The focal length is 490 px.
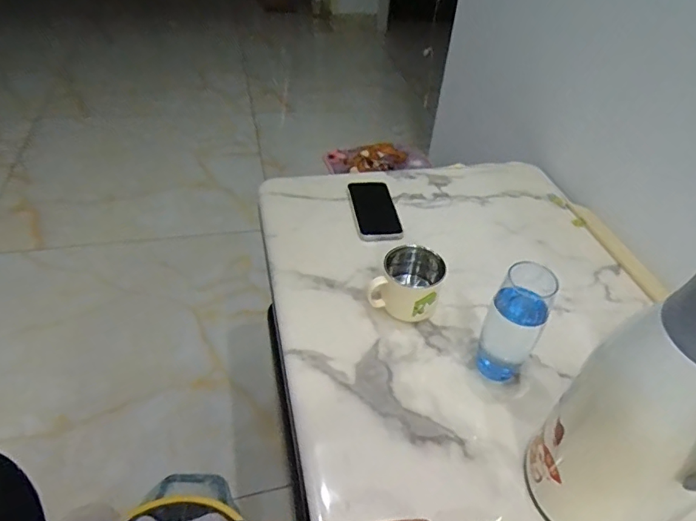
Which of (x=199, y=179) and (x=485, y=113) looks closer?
(x=485, y=113)

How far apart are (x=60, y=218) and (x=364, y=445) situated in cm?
136.5

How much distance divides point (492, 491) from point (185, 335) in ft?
2.990

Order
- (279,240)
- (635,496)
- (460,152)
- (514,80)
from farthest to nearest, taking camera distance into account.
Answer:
(460,152) > (514,80) > (279,240) > (635,496)

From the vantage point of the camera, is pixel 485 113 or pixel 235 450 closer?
pixel 235 450

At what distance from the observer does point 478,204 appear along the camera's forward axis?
0.879 m

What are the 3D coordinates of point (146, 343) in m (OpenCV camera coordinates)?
(-0.482, 0.201, 1.219)

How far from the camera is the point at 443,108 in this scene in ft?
5.223

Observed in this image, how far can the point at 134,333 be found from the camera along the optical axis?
124.4cm

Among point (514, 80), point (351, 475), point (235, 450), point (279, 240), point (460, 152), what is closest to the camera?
point (351, 475)

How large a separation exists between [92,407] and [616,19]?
5.324 feet

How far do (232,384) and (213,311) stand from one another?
0.752 feet

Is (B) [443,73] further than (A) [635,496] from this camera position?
Yes

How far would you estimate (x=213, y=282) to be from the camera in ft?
4.457

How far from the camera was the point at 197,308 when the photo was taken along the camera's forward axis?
1289 millimetres

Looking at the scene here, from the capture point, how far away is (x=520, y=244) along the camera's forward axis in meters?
0.794

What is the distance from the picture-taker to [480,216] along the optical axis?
2.770 feet

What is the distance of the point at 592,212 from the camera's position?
0.893 metres

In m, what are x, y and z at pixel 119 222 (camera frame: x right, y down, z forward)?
(-0.672, -0.112, 1.507)

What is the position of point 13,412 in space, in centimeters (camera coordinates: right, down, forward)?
(-69.3, 31.6, 107.6)

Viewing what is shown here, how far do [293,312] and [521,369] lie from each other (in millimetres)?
312

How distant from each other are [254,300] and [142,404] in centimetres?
35.1

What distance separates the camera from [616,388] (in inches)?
15.44
